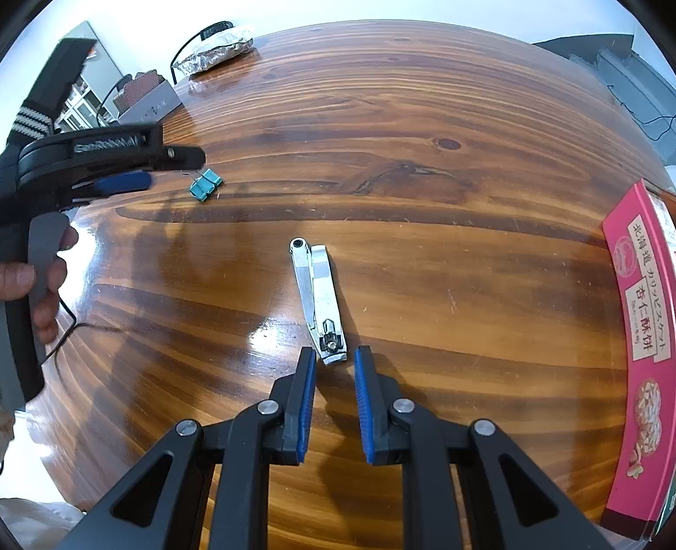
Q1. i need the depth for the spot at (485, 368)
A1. ~11.5 cm

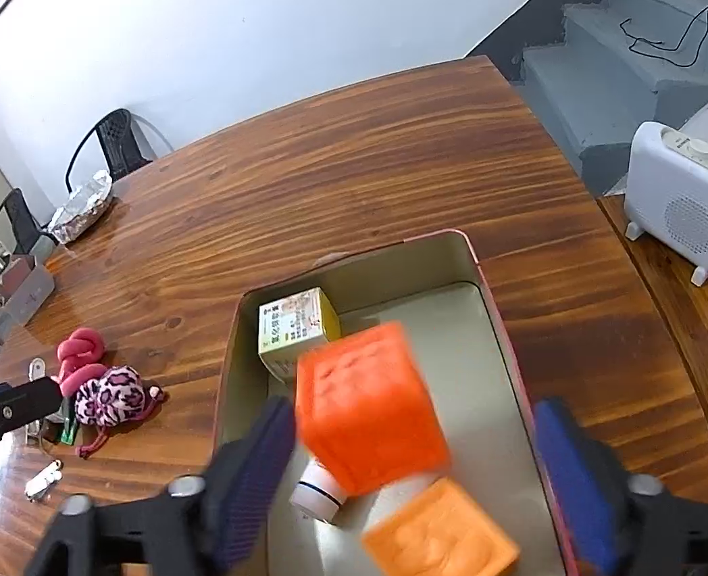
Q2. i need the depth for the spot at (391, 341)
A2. ~18.3 cm

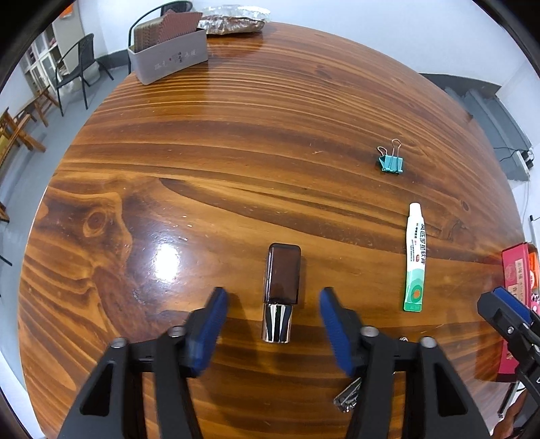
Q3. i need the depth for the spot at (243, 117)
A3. ~17.9 cm

